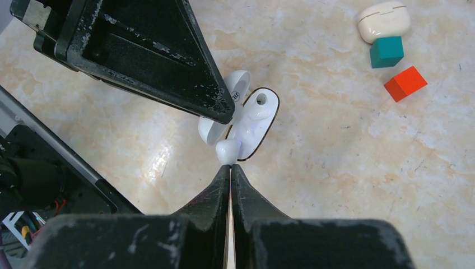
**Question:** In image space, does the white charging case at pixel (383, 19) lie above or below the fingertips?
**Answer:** Above.

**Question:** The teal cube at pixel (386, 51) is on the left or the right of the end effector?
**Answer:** Right.

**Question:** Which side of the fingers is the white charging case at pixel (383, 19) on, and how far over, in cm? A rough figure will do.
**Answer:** 17 cm right.

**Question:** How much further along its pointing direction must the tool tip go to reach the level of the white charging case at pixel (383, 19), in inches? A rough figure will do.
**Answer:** 8 in.

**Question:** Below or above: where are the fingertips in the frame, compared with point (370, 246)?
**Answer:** Above.

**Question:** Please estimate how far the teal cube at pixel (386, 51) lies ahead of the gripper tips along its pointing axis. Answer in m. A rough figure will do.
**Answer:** 0.16 m.

